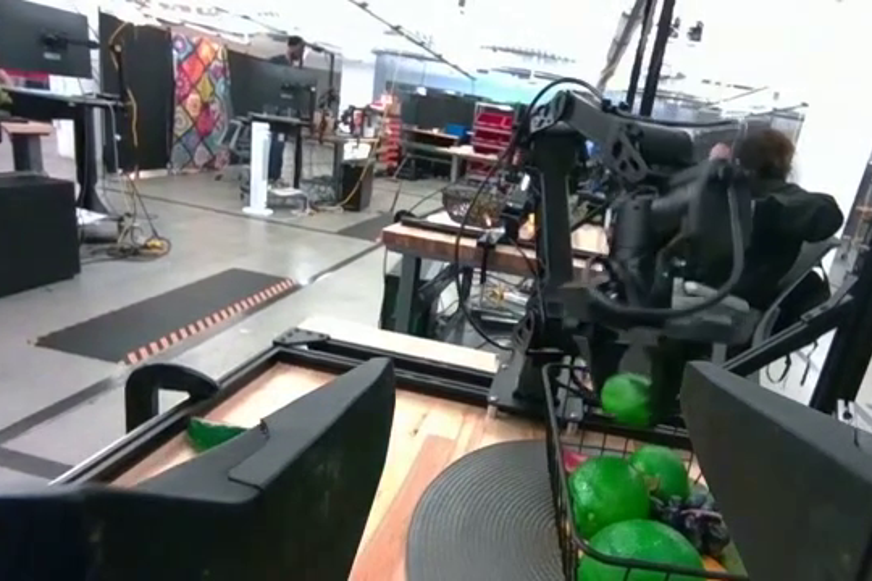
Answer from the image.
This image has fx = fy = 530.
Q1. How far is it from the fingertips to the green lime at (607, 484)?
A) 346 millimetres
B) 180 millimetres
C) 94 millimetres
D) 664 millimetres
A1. A

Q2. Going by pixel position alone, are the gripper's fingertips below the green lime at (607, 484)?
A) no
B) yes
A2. A

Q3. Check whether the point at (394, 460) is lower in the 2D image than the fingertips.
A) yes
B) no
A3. A

